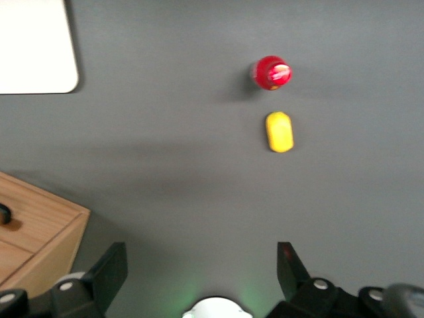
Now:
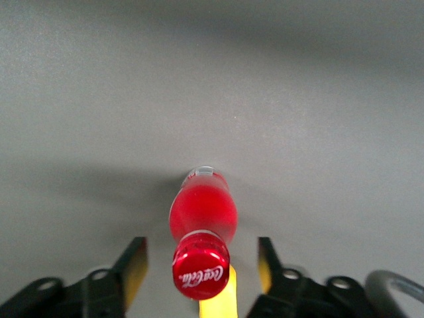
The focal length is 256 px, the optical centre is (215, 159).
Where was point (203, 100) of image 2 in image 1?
[253, 17]
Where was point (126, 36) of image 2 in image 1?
out of view
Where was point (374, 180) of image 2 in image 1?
[371, 48]
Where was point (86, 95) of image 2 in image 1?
[185, 29]
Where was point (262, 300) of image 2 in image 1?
on the gripper
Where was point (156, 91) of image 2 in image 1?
[224, 17]
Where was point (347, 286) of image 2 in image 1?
on the gripper
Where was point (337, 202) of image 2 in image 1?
[346, 68]
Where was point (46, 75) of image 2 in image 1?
[160, 21]
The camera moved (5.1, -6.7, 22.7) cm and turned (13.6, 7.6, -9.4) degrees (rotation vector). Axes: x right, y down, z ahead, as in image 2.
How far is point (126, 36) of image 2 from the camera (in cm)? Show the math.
Match in image 1: out of view, so can't triangulate
Depth by eye ≈ 27.2 cm
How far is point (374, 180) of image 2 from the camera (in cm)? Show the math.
Match in image 1: (371, 48)
Lens distortion: small
With the camera's turn undone = (371, 48) rotated by (-13.6, -7.6, 9.4) degrees = (330, 140)
Parallax in x = 330 − 374 = -44 px
Pixels from centre = 330 − 215 = 115 px
Depth = (focal length × move right − pixels from centre × move ahead) / parallax = (256 × 5.1 − 115 × 22.7) / (-44) = (1305.6 − 2610.5) / (-44) = -1304.9 / (-44) = 29.7 cm
